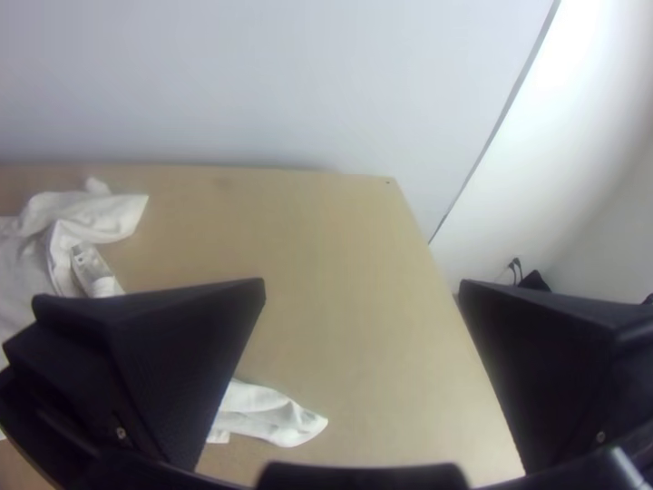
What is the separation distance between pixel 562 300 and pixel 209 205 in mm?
442

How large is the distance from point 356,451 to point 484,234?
3.114ft

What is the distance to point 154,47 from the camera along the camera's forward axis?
15.67 inches

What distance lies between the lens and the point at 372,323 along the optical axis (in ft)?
1.20

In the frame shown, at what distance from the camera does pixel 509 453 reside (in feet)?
0.86

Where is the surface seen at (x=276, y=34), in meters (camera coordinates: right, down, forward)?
(-0.096, -0.347, 0.431)

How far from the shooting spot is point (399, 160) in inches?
27.23

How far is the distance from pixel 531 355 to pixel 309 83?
561 millimetres

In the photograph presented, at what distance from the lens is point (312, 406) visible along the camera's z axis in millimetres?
286

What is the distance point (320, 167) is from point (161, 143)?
0.35 m

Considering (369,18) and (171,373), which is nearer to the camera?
(171,373)

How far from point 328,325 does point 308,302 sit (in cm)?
3.6

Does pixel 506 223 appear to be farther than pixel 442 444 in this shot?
Yes

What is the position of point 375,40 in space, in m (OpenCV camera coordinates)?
(0.078, -0.362, 0.463)

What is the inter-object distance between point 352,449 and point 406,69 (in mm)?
610

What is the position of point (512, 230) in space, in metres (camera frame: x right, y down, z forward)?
(0.700, -0.042, 1.029)

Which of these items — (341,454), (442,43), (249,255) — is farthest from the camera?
(442,43)

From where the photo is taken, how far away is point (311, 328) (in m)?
0.34

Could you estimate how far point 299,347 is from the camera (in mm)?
328

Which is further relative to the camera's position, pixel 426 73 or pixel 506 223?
pixel 506 223

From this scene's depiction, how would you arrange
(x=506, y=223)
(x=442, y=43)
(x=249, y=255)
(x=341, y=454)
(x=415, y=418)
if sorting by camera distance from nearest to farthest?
(x=341, y=454)
(x=415, y=418)
(x=249, y=255)
(x=442, y=43)
(x=506, y=223)

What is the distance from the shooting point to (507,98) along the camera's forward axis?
1.922 ft

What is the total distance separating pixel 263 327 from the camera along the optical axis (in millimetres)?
335
